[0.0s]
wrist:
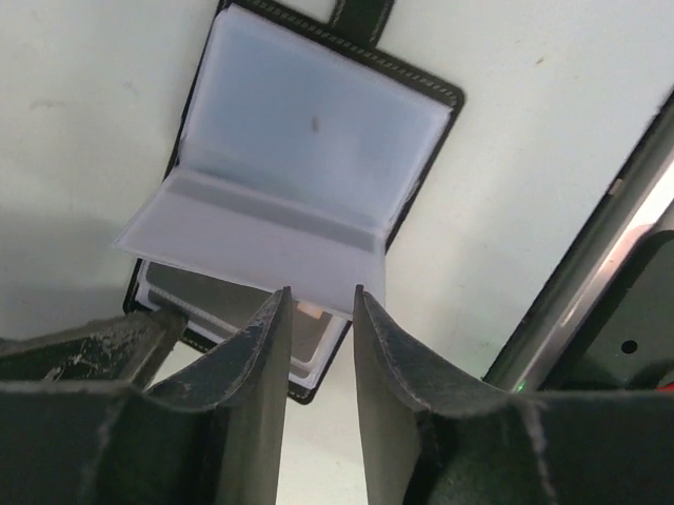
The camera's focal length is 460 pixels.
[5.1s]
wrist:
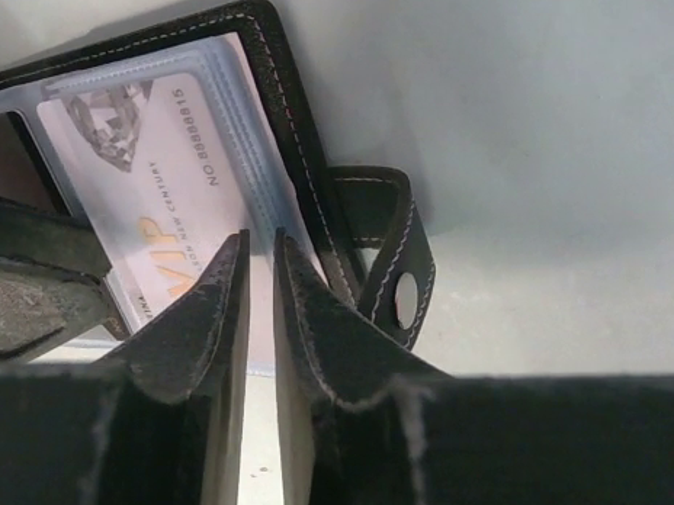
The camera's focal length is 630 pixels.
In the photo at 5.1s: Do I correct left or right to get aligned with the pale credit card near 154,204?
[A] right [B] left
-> [B] left
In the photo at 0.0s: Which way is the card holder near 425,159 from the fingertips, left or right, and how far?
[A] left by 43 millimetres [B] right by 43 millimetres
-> [B] right by 43 millimetres
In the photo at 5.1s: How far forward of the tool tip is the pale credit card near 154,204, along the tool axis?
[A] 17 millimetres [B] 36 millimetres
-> [A] 17 millimetres
